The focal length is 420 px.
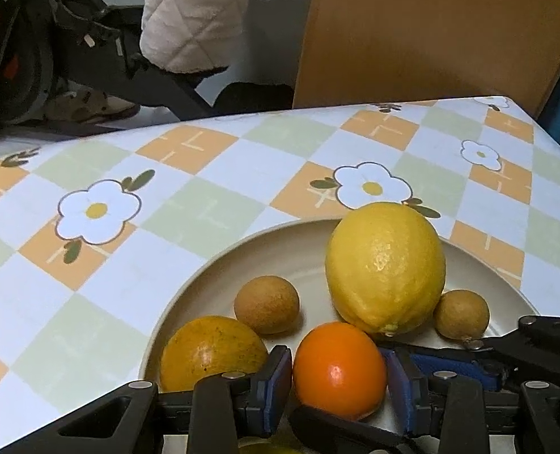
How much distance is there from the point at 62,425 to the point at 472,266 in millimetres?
202

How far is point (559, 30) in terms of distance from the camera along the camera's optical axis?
0.375m

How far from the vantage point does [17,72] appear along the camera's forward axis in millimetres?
886

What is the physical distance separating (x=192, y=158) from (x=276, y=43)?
3.016ft

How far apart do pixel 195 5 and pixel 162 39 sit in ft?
0.251

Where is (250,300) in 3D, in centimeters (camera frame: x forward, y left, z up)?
(18.2, 1.3, -3.2)

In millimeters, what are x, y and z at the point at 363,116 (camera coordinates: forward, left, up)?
(354, -70, 97)

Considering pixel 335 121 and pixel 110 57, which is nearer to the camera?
pixel 335 121

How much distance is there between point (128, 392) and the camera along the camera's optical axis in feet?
0.307

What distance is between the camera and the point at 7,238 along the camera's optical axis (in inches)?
8.84

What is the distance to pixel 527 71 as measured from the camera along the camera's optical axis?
425 mm

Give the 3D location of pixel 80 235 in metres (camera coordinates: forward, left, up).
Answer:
(0.233, 0.119, -0.003)

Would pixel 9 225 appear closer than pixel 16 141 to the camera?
Yes

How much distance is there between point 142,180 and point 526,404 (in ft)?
0.824

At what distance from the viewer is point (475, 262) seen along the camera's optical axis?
0.208 metres

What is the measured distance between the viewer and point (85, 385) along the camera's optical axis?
17.2 cm

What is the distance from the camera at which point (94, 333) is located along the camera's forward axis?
0.626 ft

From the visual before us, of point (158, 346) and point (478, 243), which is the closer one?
point (158, 346)

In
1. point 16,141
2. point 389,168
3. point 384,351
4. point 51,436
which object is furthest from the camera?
point 16,141

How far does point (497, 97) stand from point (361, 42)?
0.176m

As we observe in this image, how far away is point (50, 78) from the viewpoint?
90.7cm

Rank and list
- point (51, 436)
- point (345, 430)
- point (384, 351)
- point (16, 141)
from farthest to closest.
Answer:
point (16, 141) → point (384, 351) → point (345, 430) → point (51, 436)

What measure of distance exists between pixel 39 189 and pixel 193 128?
0.412 feet
